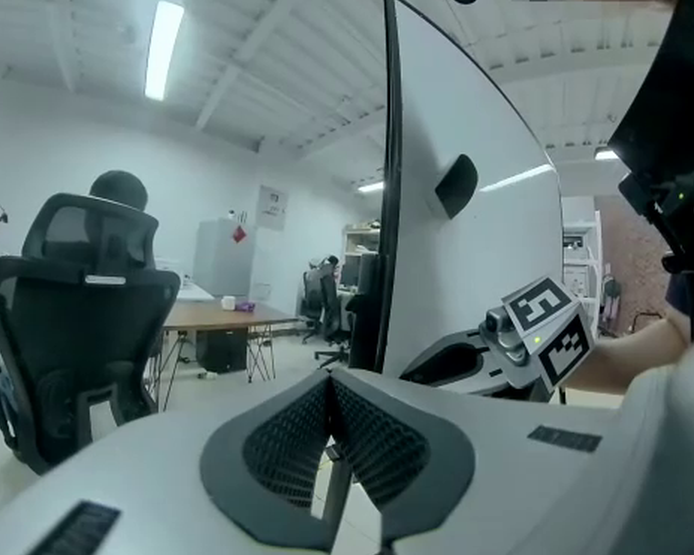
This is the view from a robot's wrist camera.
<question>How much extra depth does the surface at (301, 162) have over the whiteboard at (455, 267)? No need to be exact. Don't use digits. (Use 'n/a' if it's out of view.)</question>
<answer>two hundred ninety-nine centimetres</answer>
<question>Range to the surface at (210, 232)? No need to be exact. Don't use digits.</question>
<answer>two hundred twenty-two centimetres</answer>
